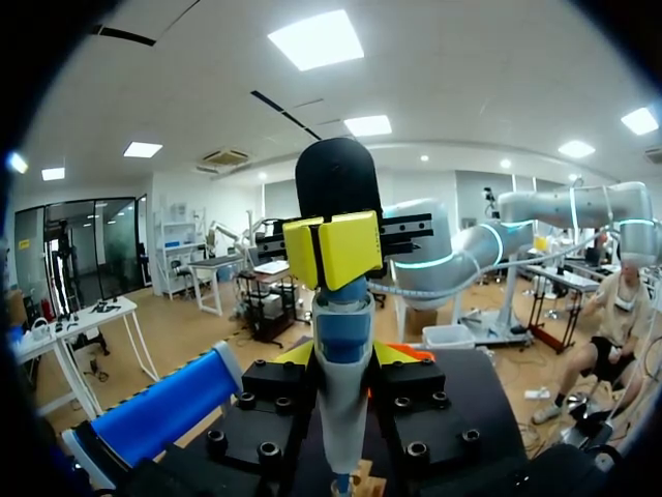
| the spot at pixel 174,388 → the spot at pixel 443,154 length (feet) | 15.1 |
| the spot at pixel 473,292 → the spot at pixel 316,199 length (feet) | 13.3 |
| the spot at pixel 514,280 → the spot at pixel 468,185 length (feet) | 11.6 |
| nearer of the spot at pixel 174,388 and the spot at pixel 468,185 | spot at pixel 174,388 |
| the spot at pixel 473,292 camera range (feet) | 11.1 |
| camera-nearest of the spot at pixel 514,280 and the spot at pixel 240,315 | spot at pixel 514,280 |
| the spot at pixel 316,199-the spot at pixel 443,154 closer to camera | spot at pixel 316,199 |
